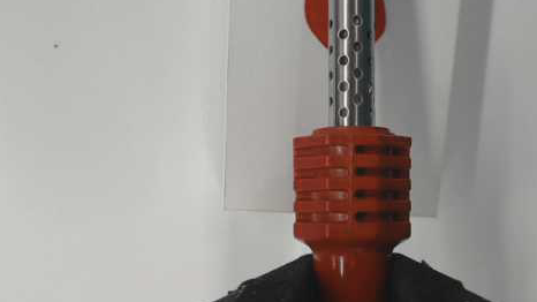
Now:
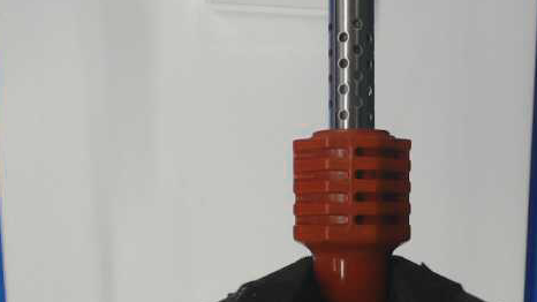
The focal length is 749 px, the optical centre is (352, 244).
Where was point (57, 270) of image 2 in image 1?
out of view
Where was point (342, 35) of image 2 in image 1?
moved
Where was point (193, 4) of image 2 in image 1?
[201, 186]
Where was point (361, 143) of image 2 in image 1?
moved
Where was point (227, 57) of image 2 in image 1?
[249, 258]
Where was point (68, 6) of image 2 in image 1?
[19, 192]
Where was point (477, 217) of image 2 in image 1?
out of view
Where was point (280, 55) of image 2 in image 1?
hidden
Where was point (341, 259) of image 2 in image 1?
moved
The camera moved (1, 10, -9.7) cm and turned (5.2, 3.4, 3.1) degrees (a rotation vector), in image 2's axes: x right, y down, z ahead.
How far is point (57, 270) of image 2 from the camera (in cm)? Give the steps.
Same point in image 1: out of view, so can't triangulate
Depth ≈ 30.1 cm
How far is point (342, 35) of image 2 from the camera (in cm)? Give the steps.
Same point in image 1: it moved, so can't triangulate
Depth ≈ 15.3 cm
